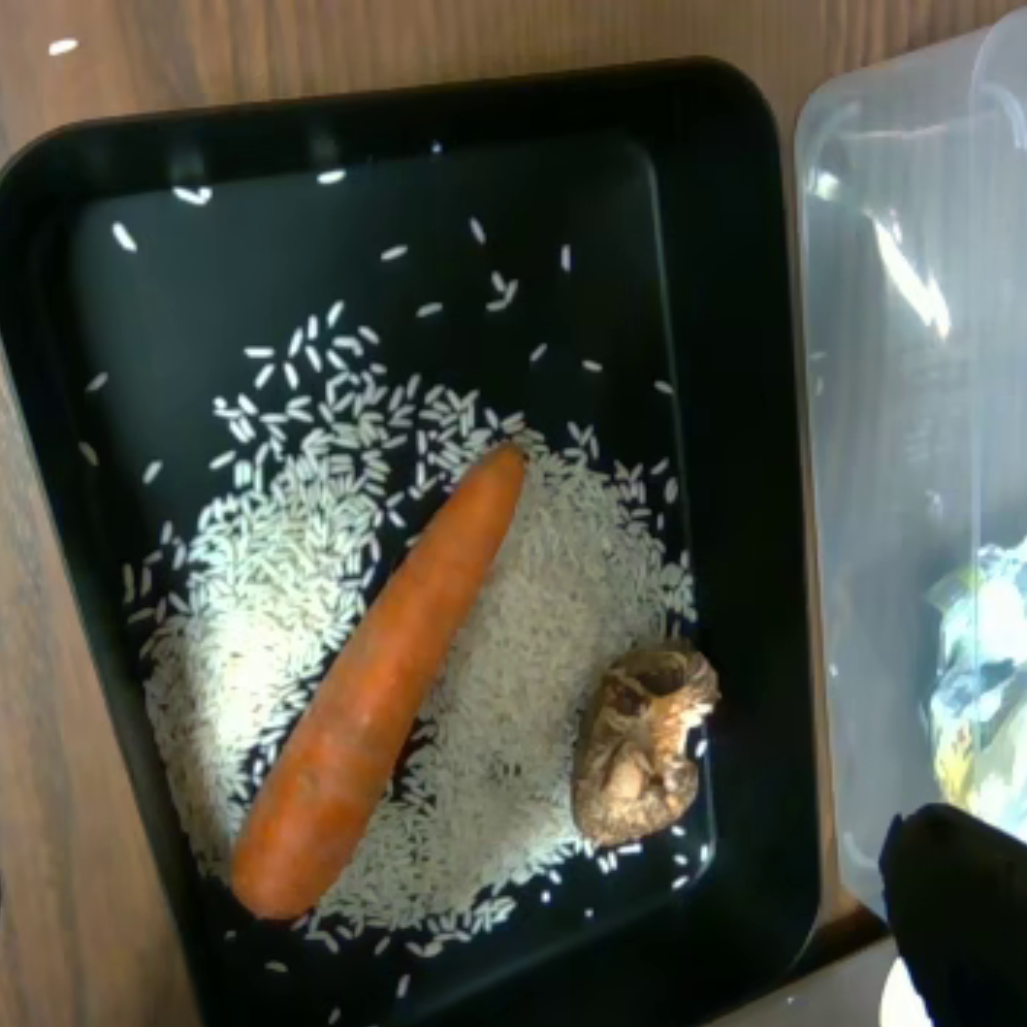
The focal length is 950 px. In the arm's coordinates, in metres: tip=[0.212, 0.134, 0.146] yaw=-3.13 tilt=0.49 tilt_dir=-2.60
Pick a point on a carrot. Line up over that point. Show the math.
Carrot: pixel (309, 813)
Going straight down, the gripper lands at: (175, 540)
Gap right in the picture ≈ 0.024 m
Gap up in the picture ≈ -0.064 m
Picture right, in the arm's axes = (cos(yaw), sin(yaw)) = (cos(-3.13), sin(-3.13)) = (-1.000, -0.012)
Picture up, in the arm's axes = (-sin(yaw), cos(yaw)) = (0.012, -1.000)
Move = gap right × picture right + gap up × picture up = 0.024 × (-1.000, -0.012) + (-0.064) × (0.012, -1.000) = (-0.025, 0.064) m
Target = tip + move = (0.212, 0.134) + (-0.025, 0.064) = (0.187, 0.198) m
Length of the move = √((-0.025)² + 0.064²) = 0.069 m
Lined up before the move (within 0.02 m)? 0.069 ≥ 0.02, so no
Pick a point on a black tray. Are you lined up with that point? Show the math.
Black tray: pixel (615, 161)
Going straight down, the gripper lands at: (175, 540)
Gap right in the picture ≈ 0.121 m
Gap up in the picture ≈ 0.097 m
Picture right, in the arm's axes = (cos(yaw), sin(yaw)) = (cos(-3.13), sin(-3.13)) = (-1.000, -0.012)
Picture up, in the arm's axes = (-sin(yaw), cos(yaw)) = (0.012, -1.000)
Move = gap right × picture right + gap up × picture up = 0.121 × (-1.000, -0.012) + 0.097 × (0.012, -1.000) = (-0.120, -0.098) m
Target = tip + move = (0.212, 0.134) + (-0.120, -0.098) = (0.092, 0.036) m
Length of the move = √((-0.120)² + (-0.098)²) = 0.155 m
Lined up (within 0.02 m)? 0.155 ≥ 0.02, so no
